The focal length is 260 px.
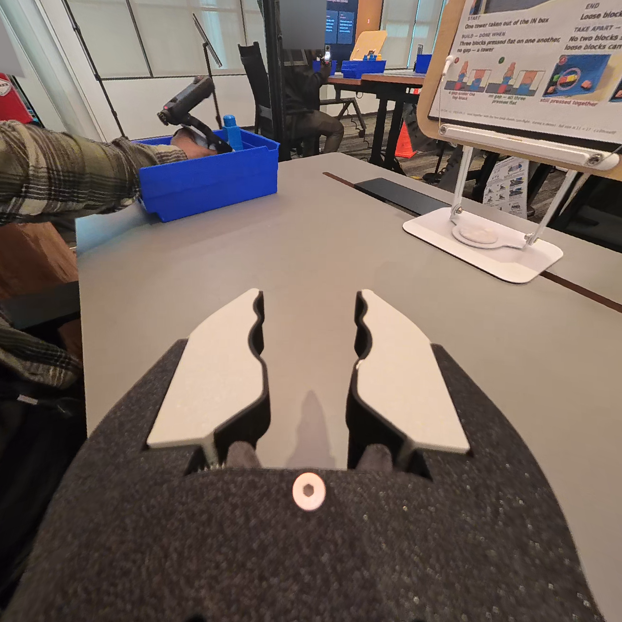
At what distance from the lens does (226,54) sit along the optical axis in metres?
4.053

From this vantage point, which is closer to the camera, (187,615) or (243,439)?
(187,615)

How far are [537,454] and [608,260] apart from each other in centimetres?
40.9

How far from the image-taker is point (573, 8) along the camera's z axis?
0.277m

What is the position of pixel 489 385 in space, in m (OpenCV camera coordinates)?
(0.179, 0.075, 0.262)

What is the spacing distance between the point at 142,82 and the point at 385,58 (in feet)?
13.292

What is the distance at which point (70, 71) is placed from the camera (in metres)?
3.174

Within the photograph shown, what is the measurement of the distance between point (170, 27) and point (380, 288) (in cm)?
542.1

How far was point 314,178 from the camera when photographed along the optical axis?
0.702 meters

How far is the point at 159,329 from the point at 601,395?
47.5 cm

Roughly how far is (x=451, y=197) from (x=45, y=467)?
2.608 ft

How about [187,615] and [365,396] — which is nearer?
[187,615]

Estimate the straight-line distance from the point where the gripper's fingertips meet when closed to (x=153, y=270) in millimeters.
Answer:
359

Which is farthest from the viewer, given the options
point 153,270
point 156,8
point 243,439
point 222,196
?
point 156,8

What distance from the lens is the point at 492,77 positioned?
13.57 inches

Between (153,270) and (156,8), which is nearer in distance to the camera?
(153,270)

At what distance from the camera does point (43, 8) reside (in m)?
2.838

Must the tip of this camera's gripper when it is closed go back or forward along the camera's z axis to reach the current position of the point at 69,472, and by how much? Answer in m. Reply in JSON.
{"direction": "back", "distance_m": 0.089}

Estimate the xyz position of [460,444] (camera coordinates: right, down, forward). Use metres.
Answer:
(0.035, 0.031, 0.061)

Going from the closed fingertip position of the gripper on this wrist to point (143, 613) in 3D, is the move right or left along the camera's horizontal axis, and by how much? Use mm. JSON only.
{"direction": "left", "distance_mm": 23}

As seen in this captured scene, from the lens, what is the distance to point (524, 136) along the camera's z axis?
1.101ft

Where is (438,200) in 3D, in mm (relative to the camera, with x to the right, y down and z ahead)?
(291, -253, 595)

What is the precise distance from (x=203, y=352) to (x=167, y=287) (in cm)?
33.8

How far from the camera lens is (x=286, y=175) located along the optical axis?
2.364 ft

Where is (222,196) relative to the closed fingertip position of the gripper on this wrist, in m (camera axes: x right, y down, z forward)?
(-0.186, -0.232, 0.405)

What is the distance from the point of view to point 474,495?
5.2cm

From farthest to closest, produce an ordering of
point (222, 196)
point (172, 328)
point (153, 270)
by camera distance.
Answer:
point (222, 196), point (153, 270), point (172, 328)
